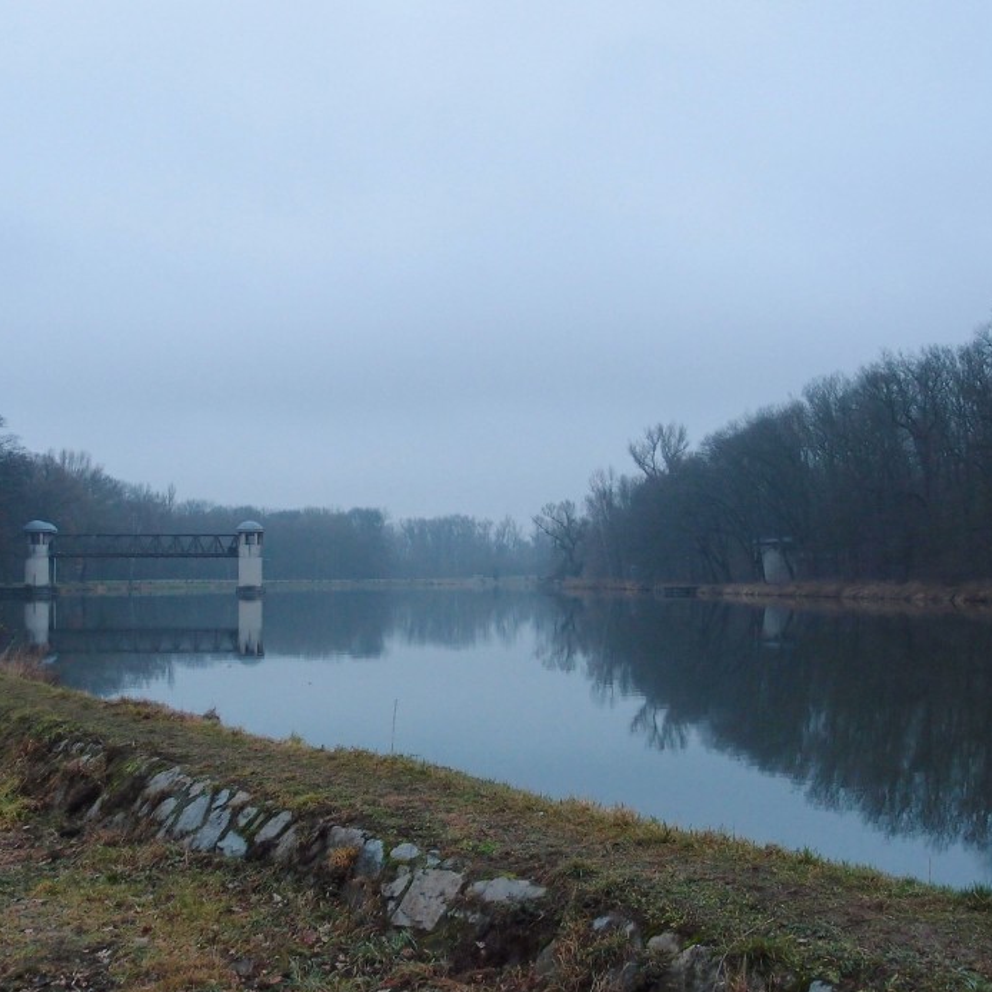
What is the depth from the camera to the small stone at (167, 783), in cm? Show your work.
Edge pixels: (144, 791), (184, 778)
Real size across the line of sight ≈ 34.3 cm
Size in the image = √((184 − 144)² + (791 − 778)²) = 42 px
Focal length ≈ 1210 px
Depth = focal length × real size ÷ size in the image = 1210 × 34.3 ÷ 42 = 988.2 cm
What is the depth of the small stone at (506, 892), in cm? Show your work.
Edge pixels: (467, 891), (546, 891)
Real size across the line of sight ≈ 41.3 cm
Size in the image = 546 − 467 = 79 px
Depth = focal length × real size ÷ size in the image = 1210 × 41.3 ÷ 79 = 632.6 cm
